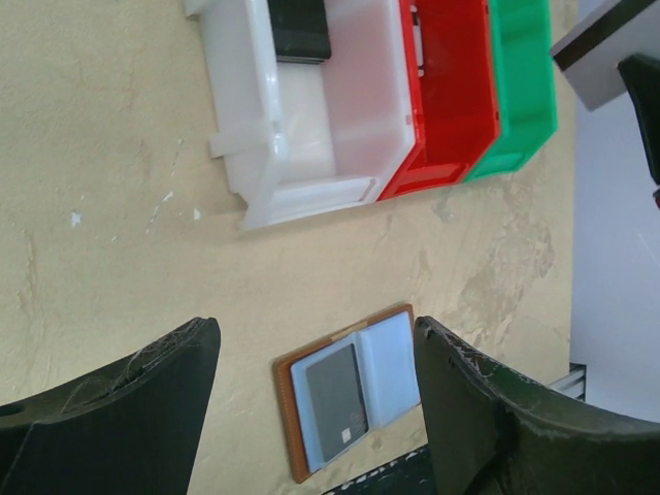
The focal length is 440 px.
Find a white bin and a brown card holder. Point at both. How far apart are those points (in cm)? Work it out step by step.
White bin: pixel (314, 139), depth ≈ 35.2 cm
Brown card holder: pixel (284, 361), depth ≈ 33.7 cm
Offset in the image plane ≈ 17.4 cm
Depth offset = 35.2 − 33.7 = 1.5 cm
Straight-line distance = √(offset in the image plane² + depth offset²) = √(17.4² + 1.5²) = 17.5 cm
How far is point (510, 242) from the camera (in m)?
0.567
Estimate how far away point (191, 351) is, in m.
0.118
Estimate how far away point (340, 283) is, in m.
0.377
